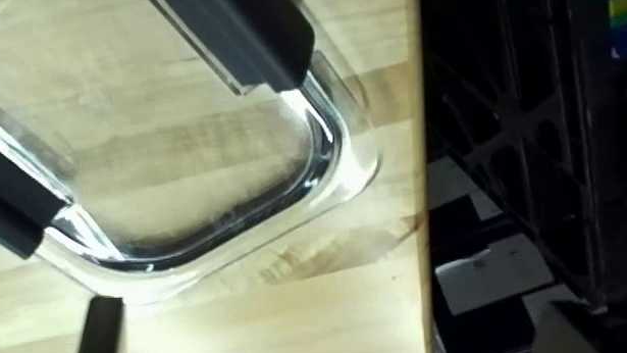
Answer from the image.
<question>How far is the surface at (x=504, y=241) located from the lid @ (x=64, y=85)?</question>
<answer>99.4 centimetres.</answer>
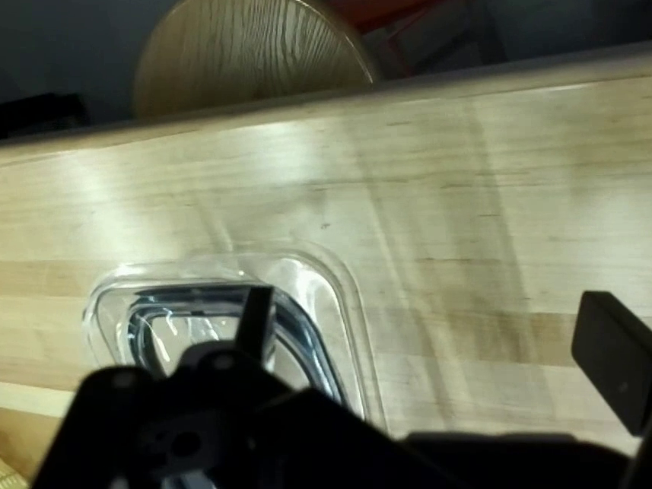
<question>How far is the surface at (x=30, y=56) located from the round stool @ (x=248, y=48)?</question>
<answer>127.4 centimetres.</answer>
